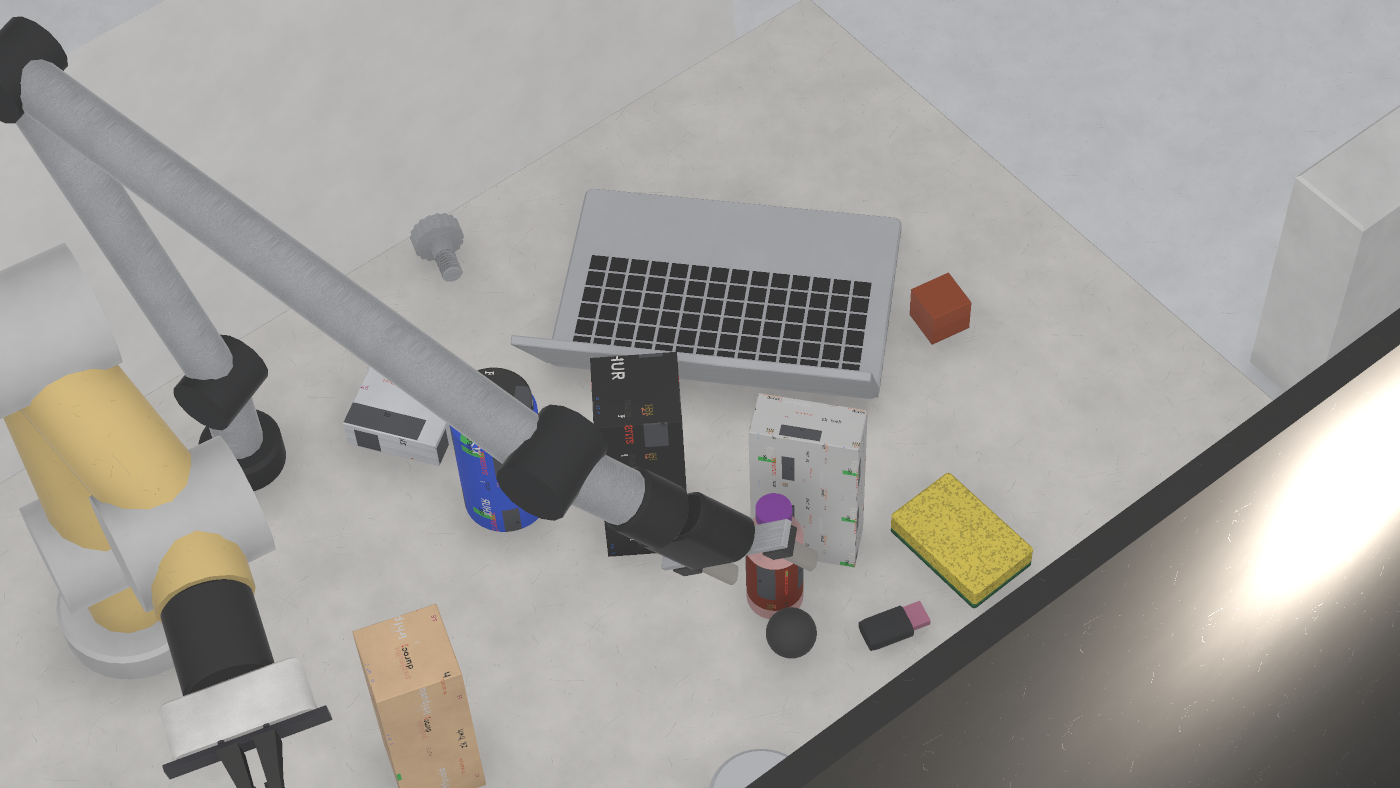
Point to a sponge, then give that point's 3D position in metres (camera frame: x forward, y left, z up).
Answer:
(961,540), at (2.159, -0.223, -0.125)

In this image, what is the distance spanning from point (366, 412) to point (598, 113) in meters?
0.59

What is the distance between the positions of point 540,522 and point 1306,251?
1283 millimetres

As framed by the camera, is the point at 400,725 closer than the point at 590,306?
Yes

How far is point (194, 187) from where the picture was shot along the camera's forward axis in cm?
186.1

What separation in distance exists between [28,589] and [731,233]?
716 mm

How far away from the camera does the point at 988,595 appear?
2.15 meters

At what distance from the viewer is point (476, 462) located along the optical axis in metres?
2.12

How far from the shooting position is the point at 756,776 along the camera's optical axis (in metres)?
2.02

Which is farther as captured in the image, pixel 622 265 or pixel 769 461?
pixel 622 265

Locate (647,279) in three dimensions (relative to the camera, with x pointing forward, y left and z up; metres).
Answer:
(2.353, 0.049, 0.106)

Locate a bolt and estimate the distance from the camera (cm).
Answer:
[439,243], 235.8 cm

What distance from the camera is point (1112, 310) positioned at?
2.33m

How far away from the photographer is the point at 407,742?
1968 mm

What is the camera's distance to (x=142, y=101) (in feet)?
7.41

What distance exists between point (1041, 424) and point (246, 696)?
79.1 cm

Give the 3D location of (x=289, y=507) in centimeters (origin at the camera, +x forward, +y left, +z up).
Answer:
(223.2, 36.2, -10.0)

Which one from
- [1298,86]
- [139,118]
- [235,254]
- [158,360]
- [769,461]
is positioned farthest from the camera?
[1298,86]

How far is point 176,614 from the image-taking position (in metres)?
1.84
